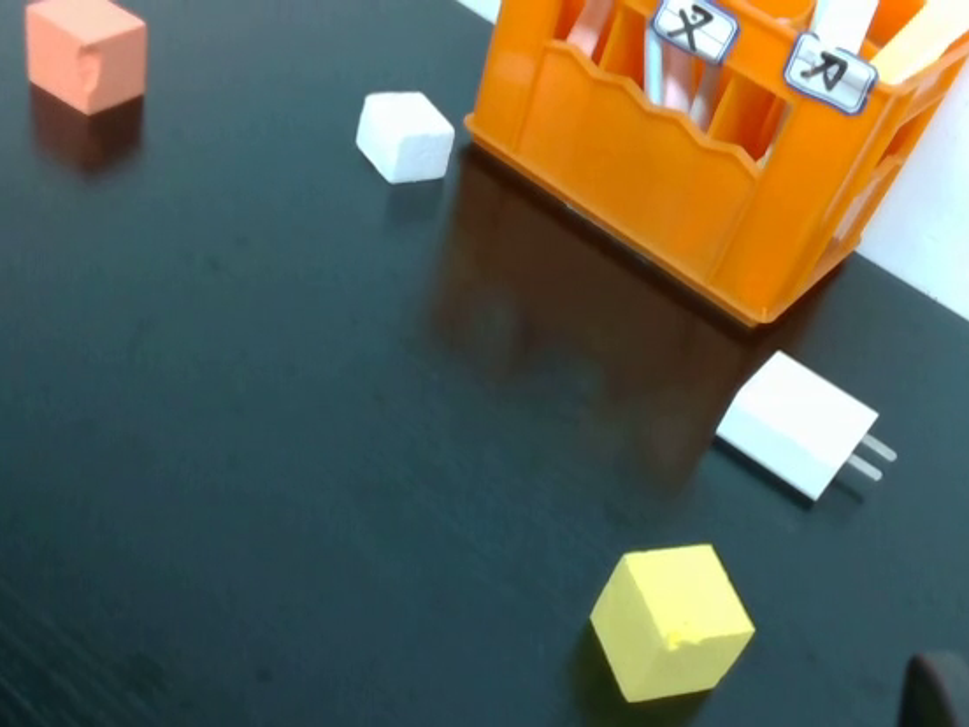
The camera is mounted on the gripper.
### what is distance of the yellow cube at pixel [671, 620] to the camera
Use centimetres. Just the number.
33.2

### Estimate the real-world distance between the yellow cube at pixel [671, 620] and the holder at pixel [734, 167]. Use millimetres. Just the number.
244

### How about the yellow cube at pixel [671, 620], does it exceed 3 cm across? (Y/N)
Y

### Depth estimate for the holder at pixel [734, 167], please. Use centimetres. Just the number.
48.9

